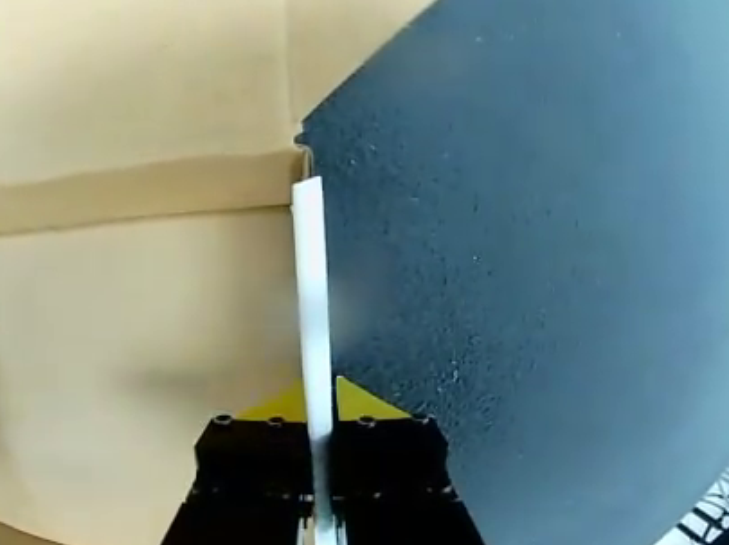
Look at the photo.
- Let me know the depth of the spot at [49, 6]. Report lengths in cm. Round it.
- 8 cm
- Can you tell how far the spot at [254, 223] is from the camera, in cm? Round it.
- 10 cm
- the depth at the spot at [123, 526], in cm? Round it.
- 10 cm
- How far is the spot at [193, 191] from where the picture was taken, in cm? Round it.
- 10 cm
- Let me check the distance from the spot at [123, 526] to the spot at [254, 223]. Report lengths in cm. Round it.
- 13 cm
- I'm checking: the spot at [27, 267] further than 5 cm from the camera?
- yep
